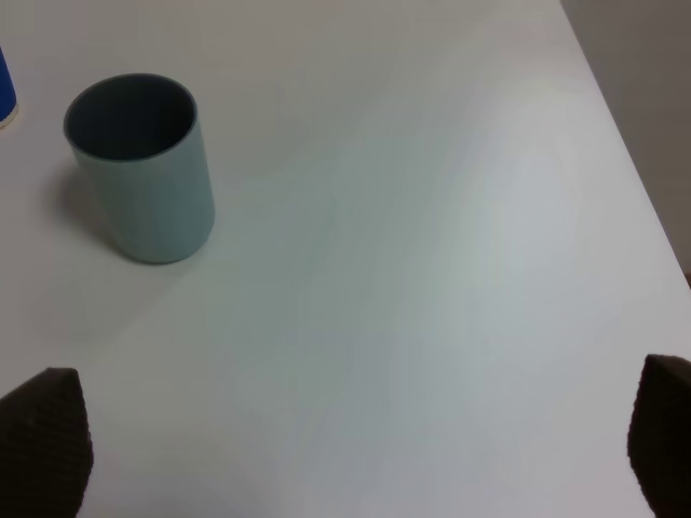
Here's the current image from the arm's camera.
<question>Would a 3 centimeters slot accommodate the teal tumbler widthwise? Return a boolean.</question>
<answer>false</answer>
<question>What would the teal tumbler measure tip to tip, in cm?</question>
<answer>10.9 centimeters</answer>
